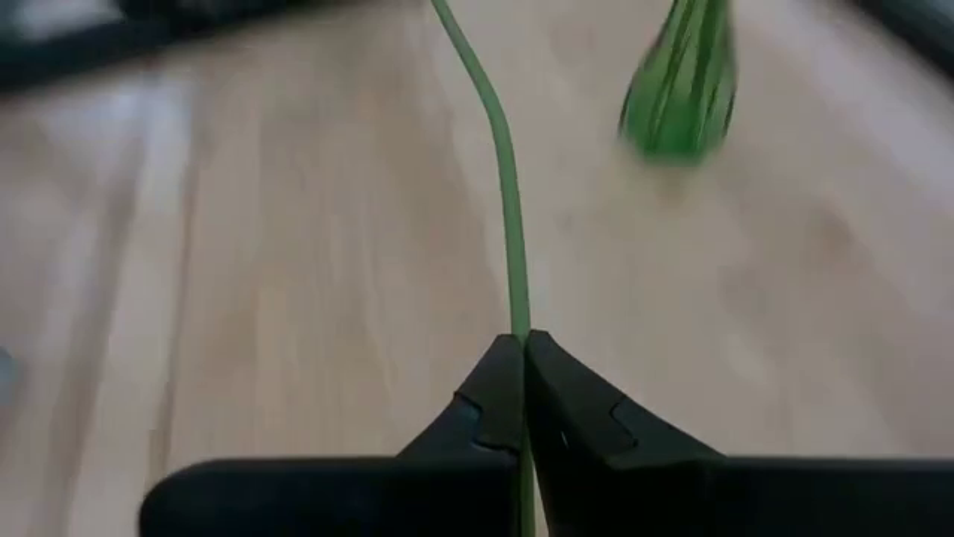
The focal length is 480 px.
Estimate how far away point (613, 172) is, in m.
0.292
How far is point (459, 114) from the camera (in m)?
0.337
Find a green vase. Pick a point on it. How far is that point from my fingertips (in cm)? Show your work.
Where the fingertips would meet: pixel (526, 353), depth ≈ 10.9 cm
Green vase: pixel (680, 97), depth ≈ 26.6 cm
Ahead = object depth − fingertip depth = 26.6 − 10.9 = 15.7 cm
Right of the fingertips ≈ 10.1 cm
Down from the fingertips ≈ -11.5 cm
Straight-line distance = √(ahead² + right² + down²) = √(15.7² + 10.1² + (-11.5)²) = 21.9 cm
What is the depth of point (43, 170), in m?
0.369
